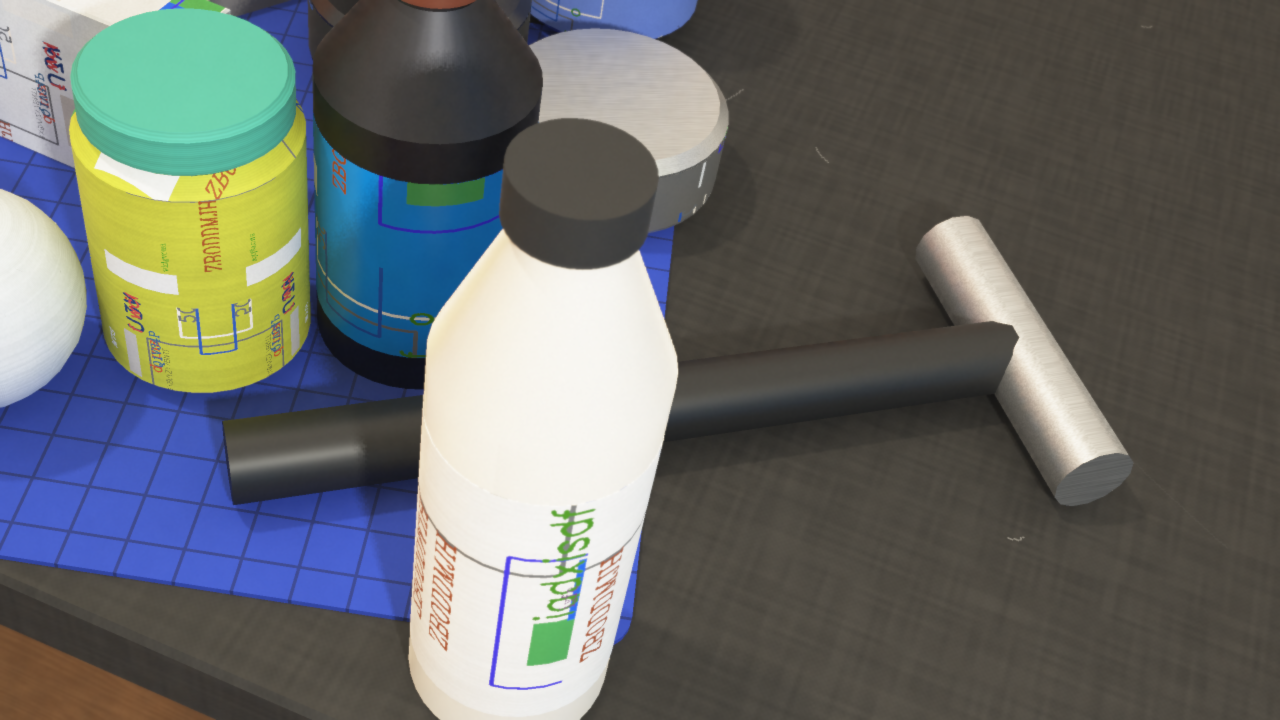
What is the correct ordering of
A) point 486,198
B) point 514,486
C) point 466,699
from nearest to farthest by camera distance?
point 514,486
point 466,699
point 486,198

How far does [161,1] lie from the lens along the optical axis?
1.569 ft

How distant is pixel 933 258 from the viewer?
53.0cm

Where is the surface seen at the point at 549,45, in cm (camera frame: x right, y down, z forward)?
(-3.3, -11.6, 55.3)

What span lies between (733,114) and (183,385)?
253 mm

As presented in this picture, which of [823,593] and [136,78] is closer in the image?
[136,78]

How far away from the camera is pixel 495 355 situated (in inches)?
11.93

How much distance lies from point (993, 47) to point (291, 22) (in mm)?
302

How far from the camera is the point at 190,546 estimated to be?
42.6 centimetres

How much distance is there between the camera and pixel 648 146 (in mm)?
521

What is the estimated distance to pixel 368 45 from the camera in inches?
15.84

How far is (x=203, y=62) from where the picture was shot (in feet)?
1.341

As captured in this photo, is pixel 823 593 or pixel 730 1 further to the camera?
pixel 730 1

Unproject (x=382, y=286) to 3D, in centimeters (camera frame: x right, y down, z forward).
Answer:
(-7.7, -2.2, 44.5)

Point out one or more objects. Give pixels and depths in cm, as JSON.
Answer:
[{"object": "hammer", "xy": [771, 392], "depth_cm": 46.9}]

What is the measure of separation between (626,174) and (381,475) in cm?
17.9

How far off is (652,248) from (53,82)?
0.689 ft

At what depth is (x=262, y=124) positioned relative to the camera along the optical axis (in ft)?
1.308
